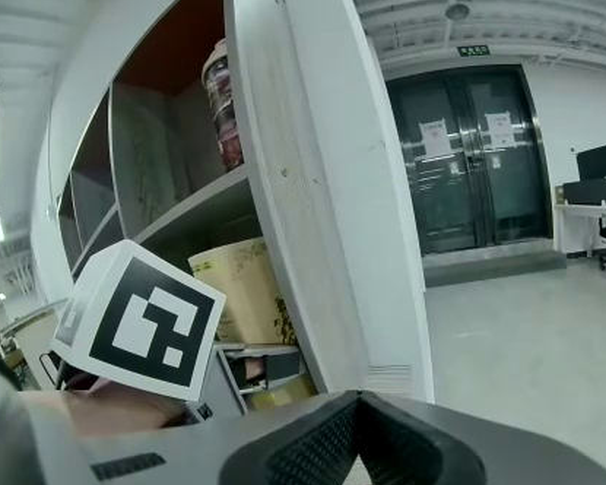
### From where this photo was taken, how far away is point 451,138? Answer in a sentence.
The image puts point 451,138 at a depth of 210.7cm.

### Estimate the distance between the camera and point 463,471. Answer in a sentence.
Point 463,471 appears at a camera distance of 2.6cm.

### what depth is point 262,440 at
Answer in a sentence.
In this image, the depth of point 262,440 is roughly 5.7cm.

